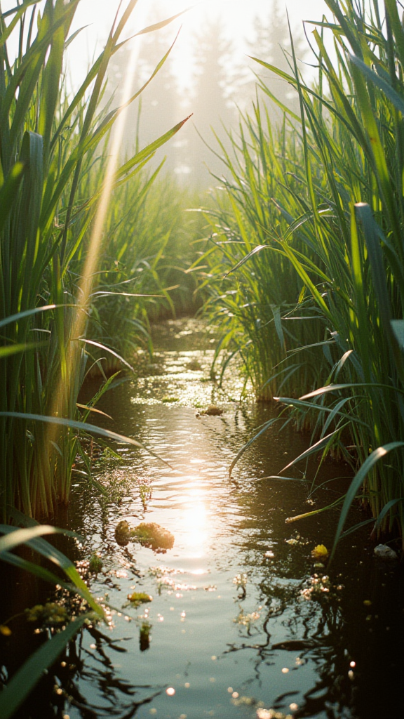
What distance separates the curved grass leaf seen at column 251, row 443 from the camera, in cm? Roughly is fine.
About 210 centimetres.
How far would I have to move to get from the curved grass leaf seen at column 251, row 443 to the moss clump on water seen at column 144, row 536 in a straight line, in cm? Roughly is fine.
About 34 centimetres.
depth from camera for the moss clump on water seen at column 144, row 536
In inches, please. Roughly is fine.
About 82 inches.
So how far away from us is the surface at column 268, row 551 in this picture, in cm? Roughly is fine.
About 203 centimetres.
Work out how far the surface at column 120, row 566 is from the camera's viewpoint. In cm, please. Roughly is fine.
About 197 centimetres.
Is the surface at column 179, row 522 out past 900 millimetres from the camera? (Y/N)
Y.
